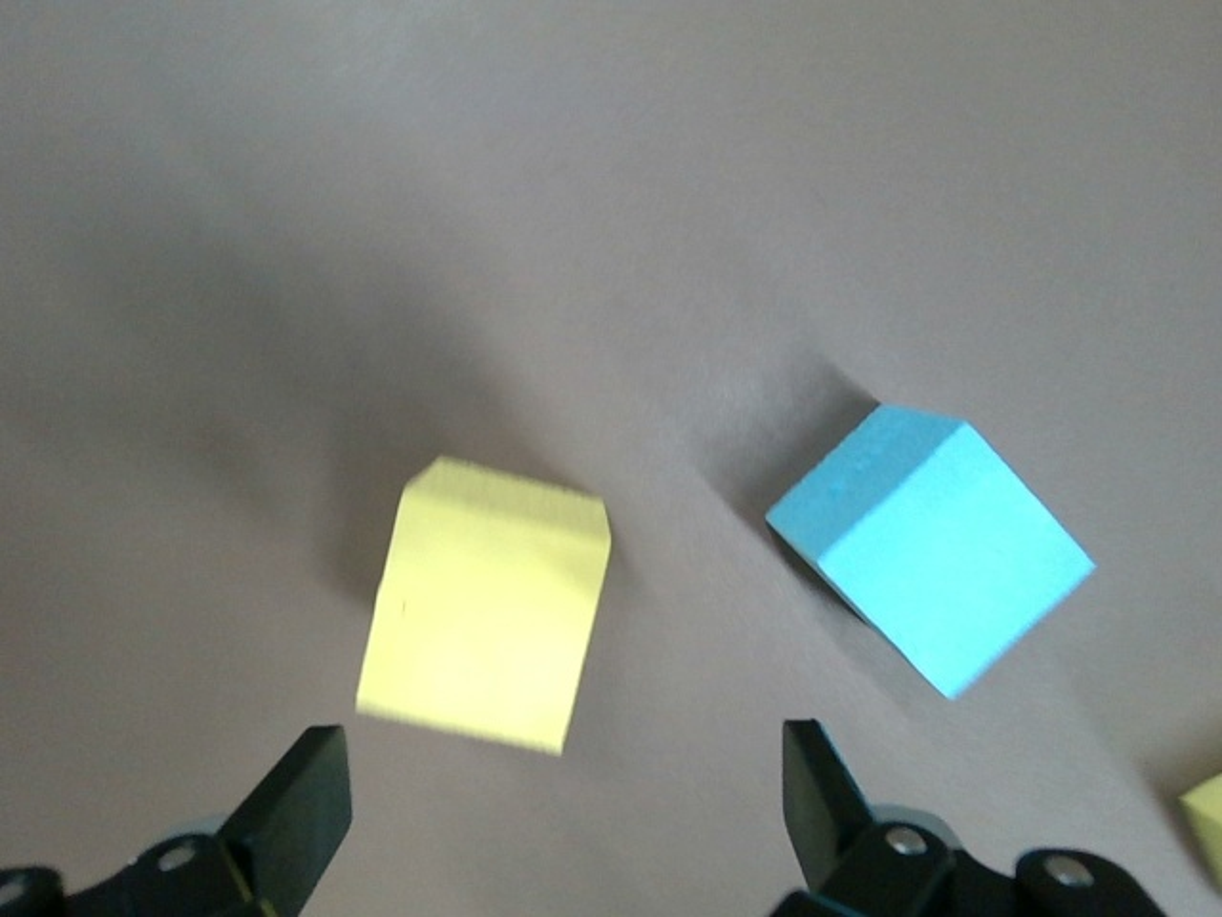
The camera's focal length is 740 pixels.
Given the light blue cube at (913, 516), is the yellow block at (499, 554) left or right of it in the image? left
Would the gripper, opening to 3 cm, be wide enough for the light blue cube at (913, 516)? no
